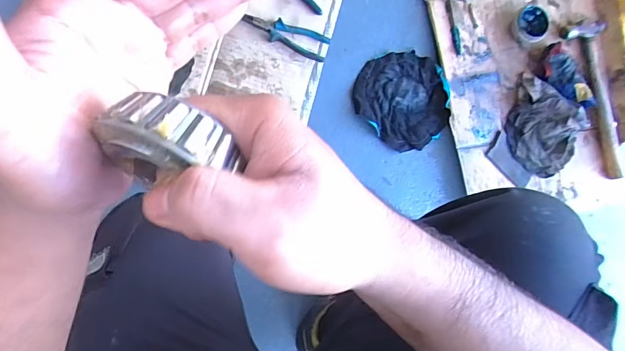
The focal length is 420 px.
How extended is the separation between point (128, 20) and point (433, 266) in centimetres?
18.1

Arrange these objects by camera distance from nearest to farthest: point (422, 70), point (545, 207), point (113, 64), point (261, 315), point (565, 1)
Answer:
point (113, 64)
point (545, 207)
point (261, 315)
point (422, 70)
point (565, 1)

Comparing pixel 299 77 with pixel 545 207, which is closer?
pixel 545 207

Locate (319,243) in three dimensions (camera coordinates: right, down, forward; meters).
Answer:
(0.003, 0.026, 0.161)

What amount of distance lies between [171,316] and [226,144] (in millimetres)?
376

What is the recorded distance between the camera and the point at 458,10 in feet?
2.85

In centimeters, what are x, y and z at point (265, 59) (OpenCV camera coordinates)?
(-8.5, -21.3, 76.5)

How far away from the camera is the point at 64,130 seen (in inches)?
6.39

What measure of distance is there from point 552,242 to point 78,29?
1.080 feet

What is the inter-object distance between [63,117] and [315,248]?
11.0 cm

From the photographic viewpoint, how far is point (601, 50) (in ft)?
3.08

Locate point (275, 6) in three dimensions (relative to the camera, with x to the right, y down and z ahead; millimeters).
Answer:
(-69, -318, 785)

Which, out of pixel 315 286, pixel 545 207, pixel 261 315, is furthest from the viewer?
pixel 261 315

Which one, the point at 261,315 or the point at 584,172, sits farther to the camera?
the point at 584,172

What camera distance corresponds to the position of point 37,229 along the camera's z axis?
0.597 ft

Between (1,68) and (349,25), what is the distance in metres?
0.74

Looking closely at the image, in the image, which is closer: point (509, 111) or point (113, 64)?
point (113, 64)

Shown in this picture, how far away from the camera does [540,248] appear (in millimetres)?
311

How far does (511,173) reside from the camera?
2.809ft

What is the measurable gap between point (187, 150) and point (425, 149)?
28.28 inches

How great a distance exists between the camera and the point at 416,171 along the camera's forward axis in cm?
82.0

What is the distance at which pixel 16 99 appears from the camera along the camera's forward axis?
14.8cm

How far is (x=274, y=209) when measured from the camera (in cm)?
14.7
